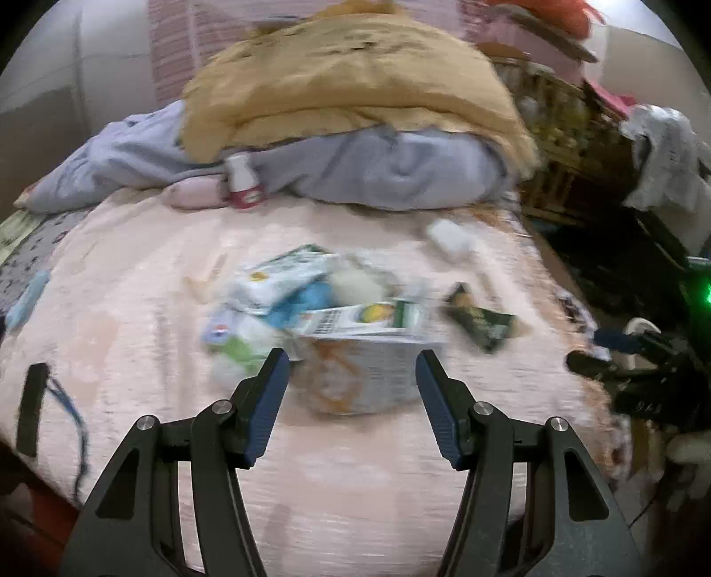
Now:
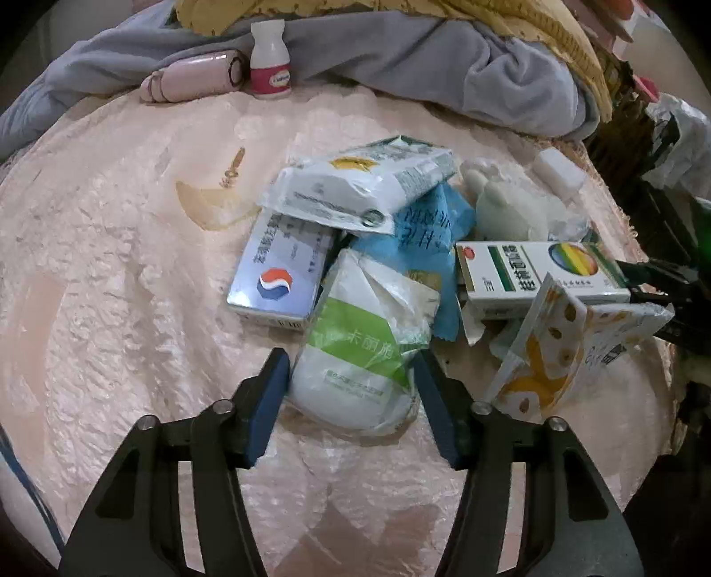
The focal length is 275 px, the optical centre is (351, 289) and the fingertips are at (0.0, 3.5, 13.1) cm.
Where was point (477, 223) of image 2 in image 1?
[333, 297]
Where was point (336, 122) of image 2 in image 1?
[279, 233]
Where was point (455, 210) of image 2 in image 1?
[316, 292]
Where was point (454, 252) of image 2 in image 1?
[302, 316]
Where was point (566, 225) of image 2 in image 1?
[405, 288]
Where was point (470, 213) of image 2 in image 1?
[326, 292]
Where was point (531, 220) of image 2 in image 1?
[354, 293]
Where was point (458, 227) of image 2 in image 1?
[321, 301]
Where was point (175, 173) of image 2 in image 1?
[185, 270]
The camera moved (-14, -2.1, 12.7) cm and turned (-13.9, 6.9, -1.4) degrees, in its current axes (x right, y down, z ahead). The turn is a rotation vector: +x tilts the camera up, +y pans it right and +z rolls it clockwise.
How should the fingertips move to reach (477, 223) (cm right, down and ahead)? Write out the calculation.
Match in image 1: (333, 297)
Lens distortion: too large to triangulate
Estimated depth ≈ 16.0 cm
Right of the camera ≈ 8.1 cm
Down from the camera ≈ -4.3 cm
From the fingertips = (right, down, depth) - fingertips = (8.1, -4.3, 16.0) - (0.0, 3.5, 13.1) = (8.1, -7.8, 2.9) cm
Would the fingertips close on that exact spot? no
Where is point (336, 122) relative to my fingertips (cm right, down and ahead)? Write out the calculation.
Match in image 1: (279, 233)
Lens distortion: significant, but it mostly cancels in the depth
Corrected for the turn = (279, 233) rotated by (13.9, -6.9, 1.4) degrees = (236, 152)
Shift in x = 236 - 336 = -100 px
Pixels from centre = 236 - 351 = -115 px
Depth = (focal length · move right - pixels from centre · move ahead) / shift = (275 · (-14) - (-115) · 12.7) / (-100) = (-3850 - (-1460.5)) / (-100) = -2389.5 / (-100) = 23.9 cm
Right of the camera ≈ -1.6 cm
Down from the camera ≈ -16.9 cm
From the fingertips = (right, down, depth) - fingertips = (-1.6, -16.9, 23.9) - (0.0, 3.5, 13.1) = (-1.6, -20.4, 10.8) cm
Would the fingertips close on that exact spot? no
